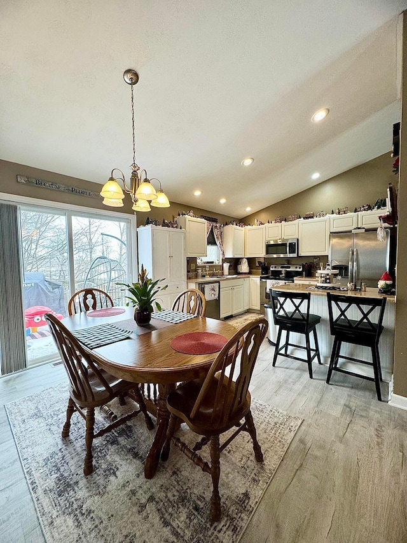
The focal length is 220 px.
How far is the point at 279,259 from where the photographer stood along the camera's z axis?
5.70 metres

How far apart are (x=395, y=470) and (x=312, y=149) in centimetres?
402

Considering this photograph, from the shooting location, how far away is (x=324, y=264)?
509 centimetres

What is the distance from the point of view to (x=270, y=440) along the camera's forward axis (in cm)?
168

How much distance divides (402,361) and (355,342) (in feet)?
1.21

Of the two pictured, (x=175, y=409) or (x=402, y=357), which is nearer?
(x=175, y=409)

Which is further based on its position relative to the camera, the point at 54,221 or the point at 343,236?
the point at 343,236

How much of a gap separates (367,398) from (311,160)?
3730 millimetres

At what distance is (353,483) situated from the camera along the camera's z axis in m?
1.35

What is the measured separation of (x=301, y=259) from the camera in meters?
5.39

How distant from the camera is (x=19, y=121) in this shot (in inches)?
85.9

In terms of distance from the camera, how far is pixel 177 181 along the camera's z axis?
3850 mm

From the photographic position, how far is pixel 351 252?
12.9ft

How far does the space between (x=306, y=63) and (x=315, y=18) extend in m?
0.36

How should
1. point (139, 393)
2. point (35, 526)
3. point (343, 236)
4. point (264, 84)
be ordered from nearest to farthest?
point (35, 526) < point (139, 393) < point (264, 84) < point (343, 236)

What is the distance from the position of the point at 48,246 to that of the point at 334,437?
12.2 feet

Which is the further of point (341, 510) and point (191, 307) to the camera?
point (191, 307)

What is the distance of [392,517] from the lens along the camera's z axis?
3.81 ft

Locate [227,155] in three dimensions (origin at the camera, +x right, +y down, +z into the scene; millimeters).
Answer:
(357, -1733, 3355)

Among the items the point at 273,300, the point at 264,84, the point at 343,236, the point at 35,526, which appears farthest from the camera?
the point at 343,236

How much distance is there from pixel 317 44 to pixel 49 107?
2.49 m

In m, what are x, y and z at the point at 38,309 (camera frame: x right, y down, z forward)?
(-2.21, 0.51, 3.01)

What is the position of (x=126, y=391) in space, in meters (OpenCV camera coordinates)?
(-0.57, 0.90, 1.68)
